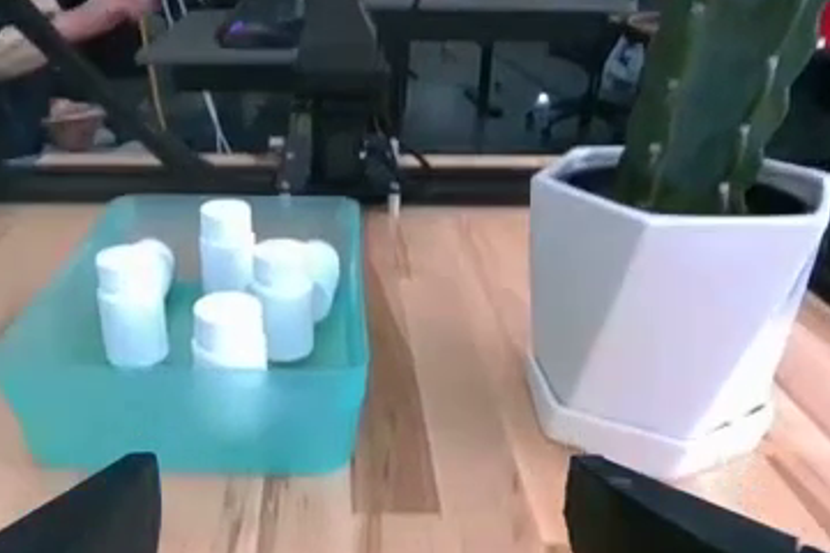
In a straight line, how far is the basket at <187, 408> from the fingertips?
Something like 262 millimeters.
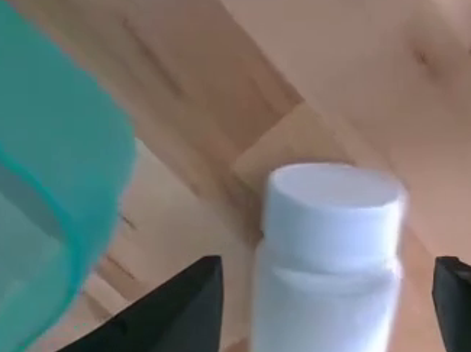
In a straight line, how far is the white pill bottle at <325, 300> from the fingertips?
Something like 11 millimeters.
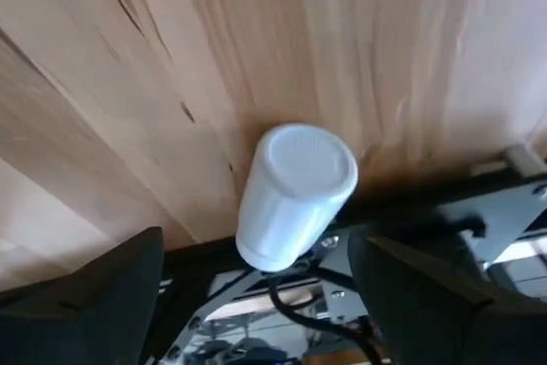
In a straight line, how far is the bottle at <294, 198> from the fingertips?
Something like 24 millimeters.
